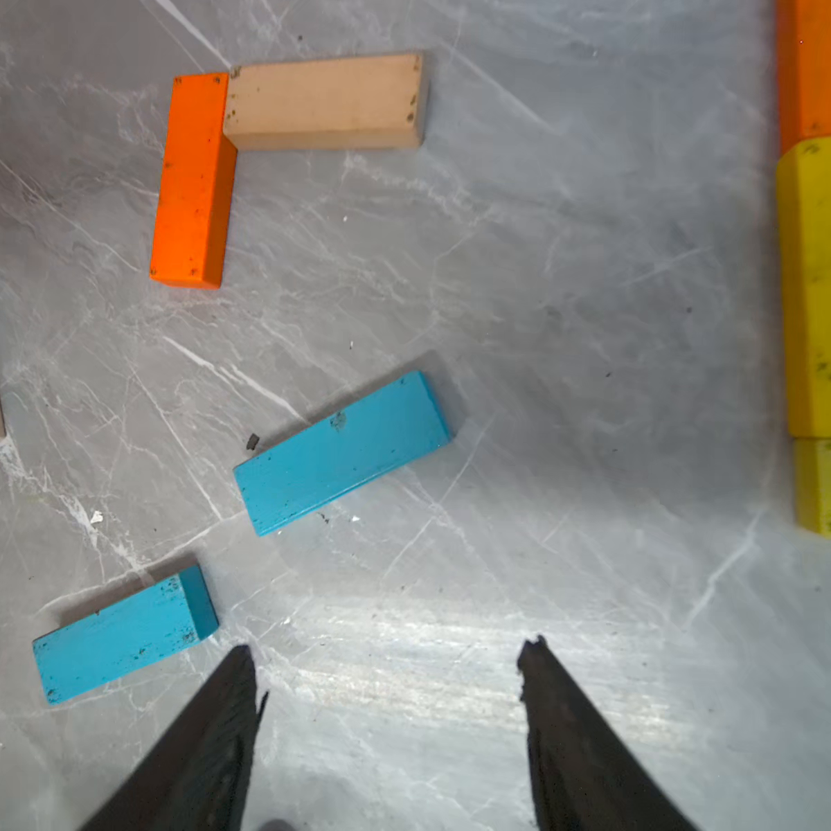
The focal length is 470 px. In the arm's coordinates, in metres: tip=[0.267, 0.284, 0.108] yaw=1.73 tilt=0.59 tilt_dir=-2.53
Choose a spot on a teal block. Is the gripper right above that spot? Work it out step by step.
Teal block: at (344, 453)
Where the gripper would land: (459, 557)
Offset right in the image: about -0.043 m
Offset up in the image: about 0.038 m
Image right, in the arm's axes = (cos(yaw), sin(yaw)) = (cos(1.73), sin(1.73)) = (-0.159, 0.987)
Image up, in the arm's axes = (-sin(yaw), cos(yaw)) = (-0.987, -0.159)
Move = offset right * image right + offset up * image up = -0.043 * (-0.159, 0.987) + 0.038 * (-0.987, -0.159) = (-0.031, -0.048) m
Goal = tip + move = (0.267, 0.284) + (-0.031, -0.048) = (0.236, 0.236) m
Distance to move = sqrt((-0.031)^2 + (-0.048)^2) = 0.057 m
Lined up (within 0.02 m)? 0.057 >= 0.02, so no
